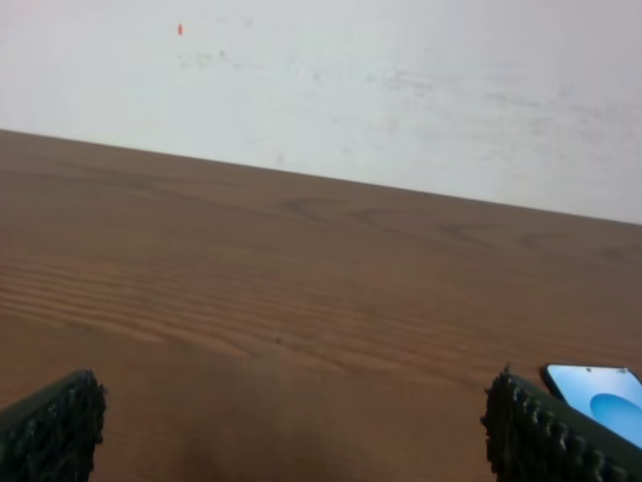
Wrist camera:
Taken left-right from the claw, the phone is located 0.228 m to the right.
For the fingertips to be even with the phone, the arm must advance 0.170 m.
